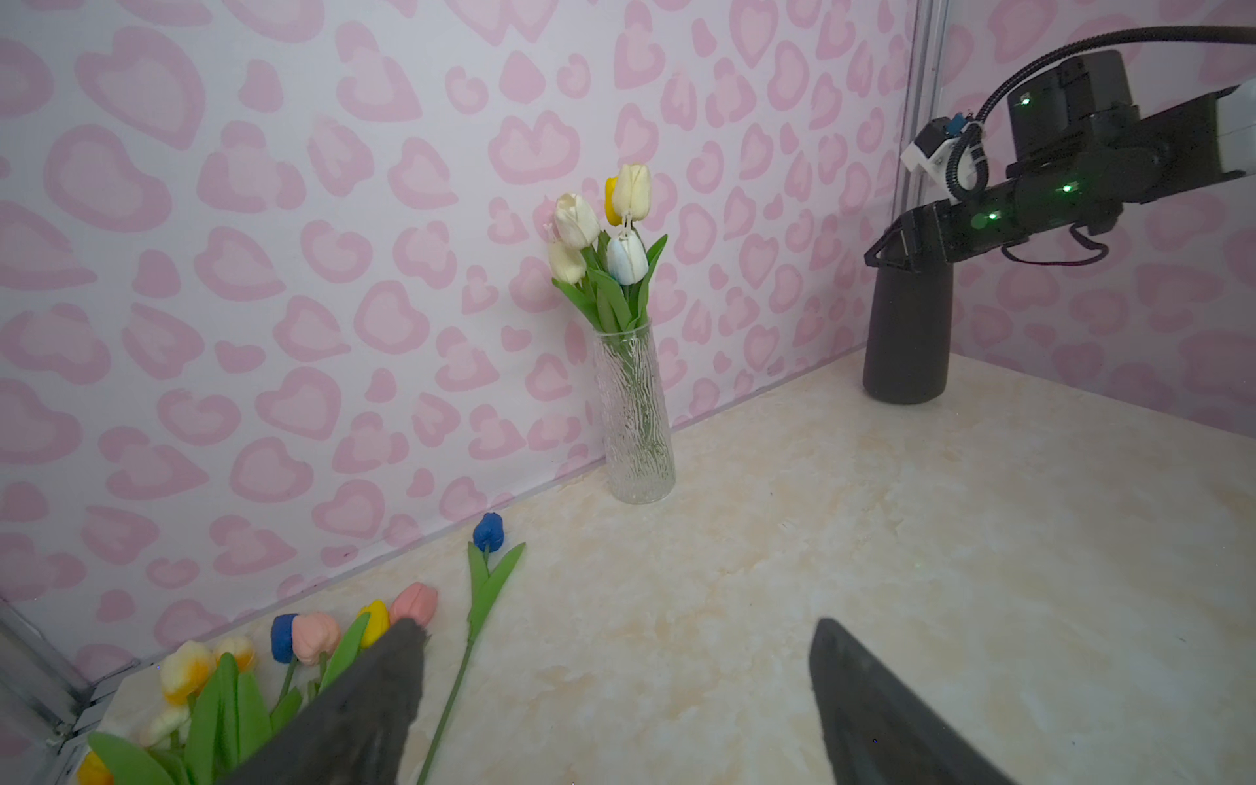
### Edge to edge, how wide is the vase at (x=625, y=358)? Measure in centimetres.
To fit around the vase at (x=625, y=358), the fingers should spread 7.2 centimetres.

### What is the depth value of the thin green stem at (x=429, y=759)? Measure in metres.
The distance between the lens and the thin green stem at (x=429, y=759) is 0.323 metres.

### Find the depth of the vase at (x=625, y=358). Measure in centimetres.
Seen from the camera, the vase at (x=625, y=358) lies at a depth of 45.5 centimetres.

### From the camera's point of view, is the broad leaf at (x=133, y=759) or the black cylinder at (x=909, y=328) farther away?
Checking the black cylinder at (x=909, y=328) against the broad leaf at (x=133, y=759), the farther from the camera turns out to be the black cylinder.

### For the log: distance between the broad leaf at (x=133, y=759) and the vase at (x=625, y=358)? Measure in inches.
The actual distance between the broad leaf at (x=133, y=759) and the vase at (x=625, y=358) is close to 18.6 inches.

